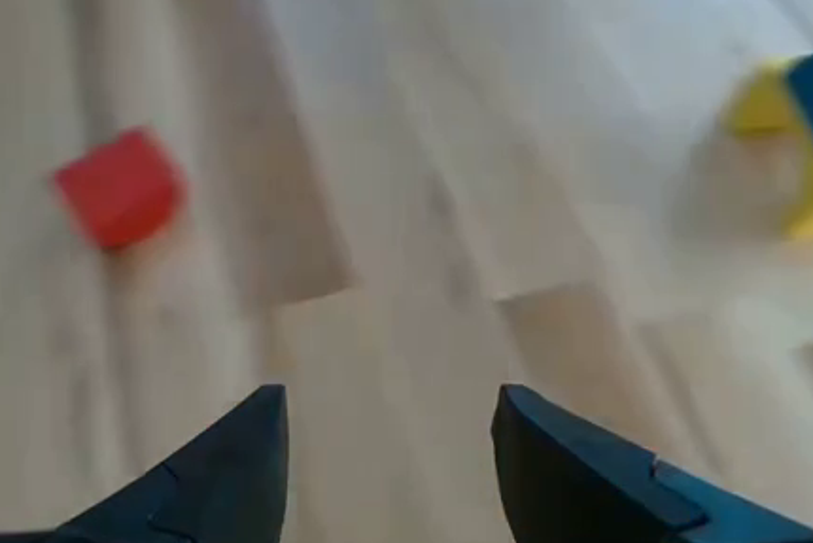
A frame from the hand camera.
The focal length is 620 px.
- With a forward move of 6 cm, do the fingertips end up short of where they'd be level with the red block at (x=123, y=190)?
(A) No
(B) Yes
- (B)
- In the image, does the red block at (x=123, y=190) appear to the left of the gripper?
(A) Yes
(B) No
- (A)
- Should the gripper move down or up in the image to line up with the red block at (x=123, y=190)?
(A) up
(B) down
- (A)
